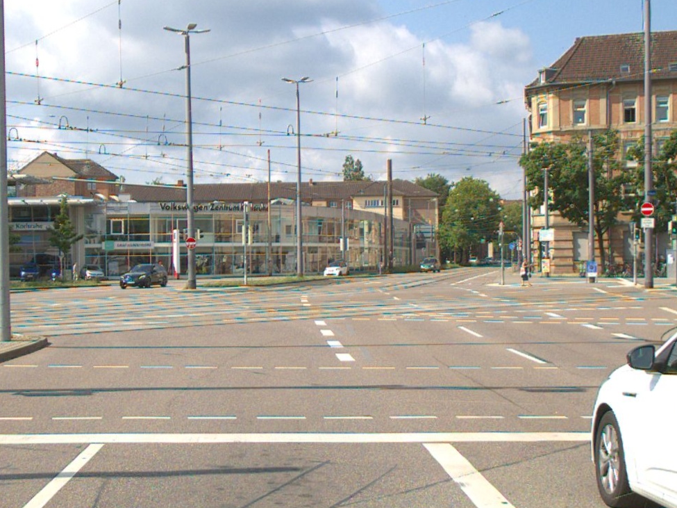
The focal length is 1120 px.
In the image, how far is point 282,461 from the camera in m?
8.88

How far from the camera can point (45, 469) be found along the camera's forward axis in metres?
8.27

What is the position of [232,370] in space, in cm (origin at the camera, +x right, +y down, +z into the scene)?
(-161, 168, 1690)

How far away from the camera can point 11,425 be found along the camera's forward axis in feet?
34.5

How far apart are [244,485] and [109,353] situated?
1219 centimetres

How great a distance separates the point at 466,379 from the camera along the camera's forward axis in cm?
1599

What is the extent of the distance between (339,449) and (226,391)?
4.43 m

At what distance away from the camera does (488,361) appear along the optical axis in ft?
62.3

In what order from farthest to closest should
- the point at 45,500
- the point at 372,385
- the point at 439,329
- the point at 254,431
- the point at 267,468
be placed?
the point at 439,329, the point at 372,385, the point at 254,431, the point at 267,468, the point at 45,500

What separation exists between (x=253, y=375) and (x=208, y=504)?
875 centimetres

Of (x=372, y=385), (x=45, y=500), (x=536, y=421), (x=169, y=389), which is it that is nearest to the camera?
(x=45, y=500)

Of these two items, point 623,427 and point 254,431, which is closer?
point 623,427

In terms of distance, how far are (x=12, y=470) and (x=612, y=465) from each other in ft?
14.1

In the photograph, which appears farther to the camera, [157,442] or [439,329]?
[439,329]

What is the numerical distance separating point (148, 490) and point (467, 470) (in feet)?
8.19

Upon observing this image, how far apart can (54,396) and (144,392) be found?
112 centimetres

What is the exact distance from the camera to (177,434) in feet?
33.6

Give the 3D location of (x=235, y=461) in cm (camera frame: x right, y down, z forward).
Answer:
(-82, 157, 887)

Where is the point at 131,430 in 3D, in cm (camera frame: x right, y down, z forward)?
(-194, 158, 1041)

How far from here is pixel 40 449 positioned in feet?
30.4

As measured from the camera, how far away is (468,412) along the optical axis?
1221 centimetres

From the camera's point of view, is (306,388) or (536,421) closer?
(536,421)

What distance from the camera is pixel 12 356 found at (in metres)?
17.9
